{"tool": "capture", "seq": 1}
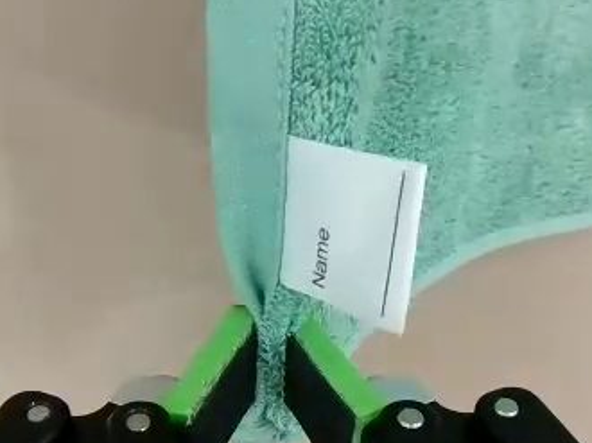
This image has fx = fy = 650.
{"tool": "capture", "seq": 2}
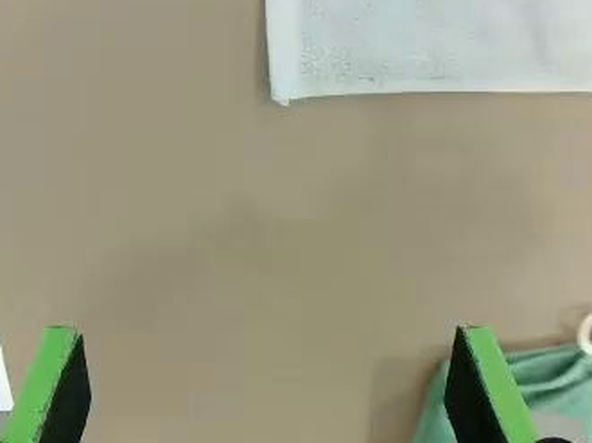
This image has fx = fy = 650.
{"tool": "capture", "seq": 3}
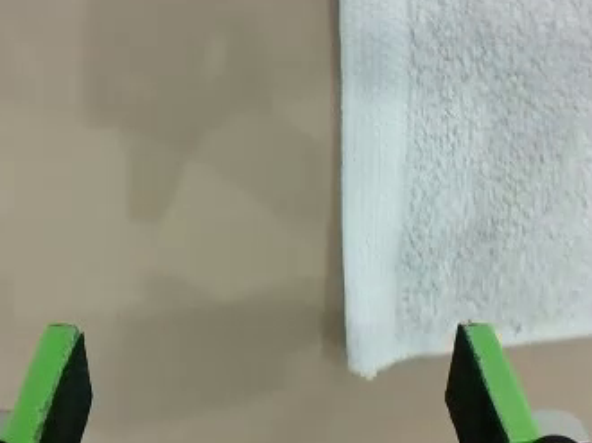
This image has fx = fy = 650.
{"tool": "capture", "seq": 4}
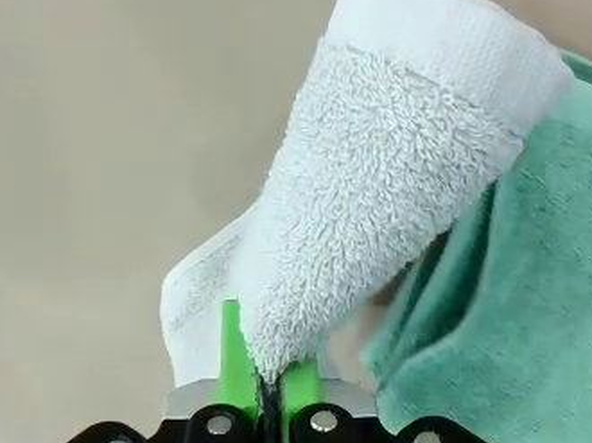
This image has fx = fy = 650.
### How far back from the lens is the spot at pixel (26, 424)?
45.8 cm.

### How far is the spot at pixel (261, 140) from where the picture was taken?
It's 33.0 cm away.

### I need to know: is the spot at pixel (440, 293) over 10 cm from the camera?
Yes

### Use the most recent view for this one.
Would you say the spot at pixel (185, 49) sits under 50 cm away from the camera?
Yes

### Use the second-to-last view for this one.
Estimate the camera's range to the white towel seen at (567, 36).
About 16.1 cm from the camera.

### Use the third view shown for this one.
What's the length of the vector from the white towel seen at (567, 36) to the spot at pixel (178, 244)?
It comes to 12.0 cm.

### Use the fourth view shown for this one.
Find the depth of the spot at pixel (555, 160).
The depth is 24.6 cm.

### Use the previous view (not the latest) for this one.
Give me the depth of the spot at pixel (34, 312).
The camera is 18.1 cm from the spot at pixel (34, 312).

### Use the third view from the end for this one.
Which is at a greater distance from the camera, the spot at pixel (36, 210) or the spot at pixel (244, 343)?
The spot at pixel (244, 343) is further away.

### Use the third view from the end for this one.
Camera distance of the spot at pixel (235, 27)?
About 29.8 cm from the camera.

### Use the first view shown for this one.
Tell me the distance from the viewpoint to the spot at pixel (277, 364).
I'd say 14.6 cm.

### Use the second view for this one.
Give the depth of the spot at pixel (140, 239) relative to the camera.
Maybe 32.5 cm.

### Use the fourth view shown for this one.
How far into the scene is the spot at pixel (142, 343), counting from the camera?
The spot at pixel (142, 343) sits about 38.8 cm away.

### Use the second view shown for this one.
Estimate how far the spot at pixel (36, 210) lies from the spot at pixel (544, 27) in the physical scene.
About 29.1 cm, straight-line.

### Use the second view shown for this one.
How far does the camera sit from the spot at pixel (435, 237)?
Estimated at 37.0 cm.

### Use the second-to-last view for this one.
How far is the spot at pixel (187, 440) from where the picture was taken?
The camera is 20.2 cm from the spot at pixel (187, 440).

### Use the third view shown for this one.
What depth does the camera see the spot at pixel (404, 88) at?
Its depth is about 16.3 cm.

